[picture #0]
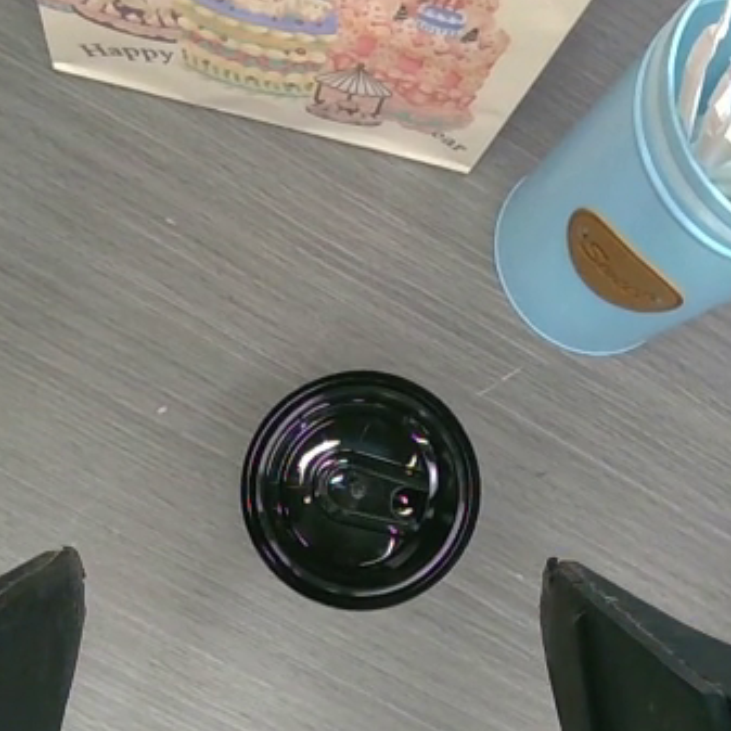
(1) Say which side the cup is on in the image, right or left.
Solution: Right
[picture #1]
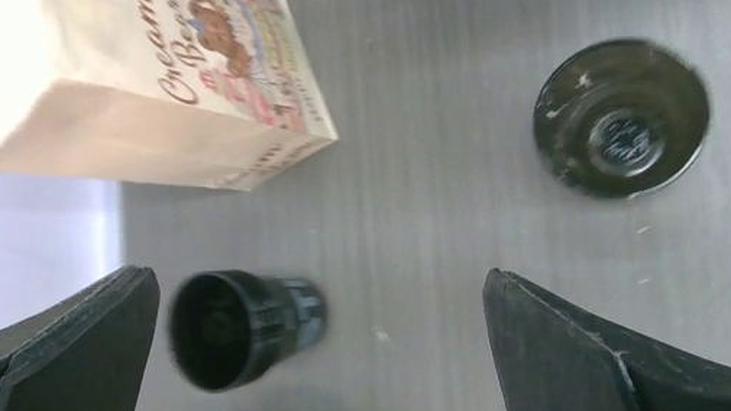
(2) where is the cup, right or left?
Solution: Left
